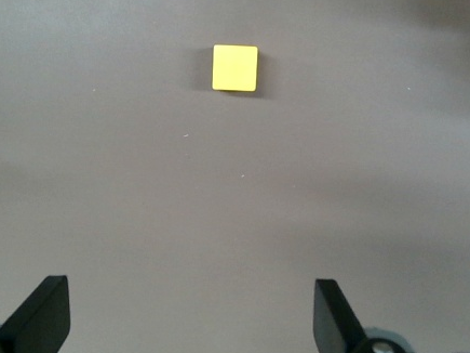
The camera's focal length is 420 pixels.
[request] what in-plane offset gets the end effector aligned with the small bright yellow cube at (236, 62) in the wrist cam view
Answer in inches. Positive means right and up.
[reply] [+1.1, +4.2]
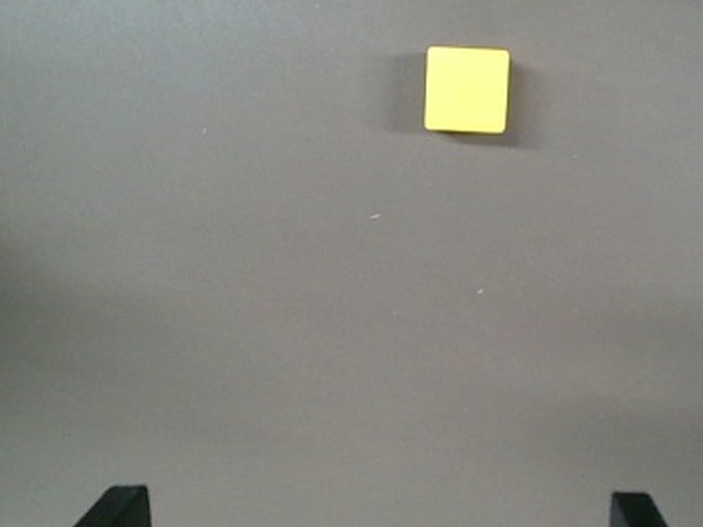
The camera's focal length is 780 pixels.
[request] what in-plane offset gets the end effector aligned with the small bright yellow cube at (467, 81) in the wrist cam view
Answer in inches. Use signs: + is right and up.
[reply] [+1.2, +4.4]
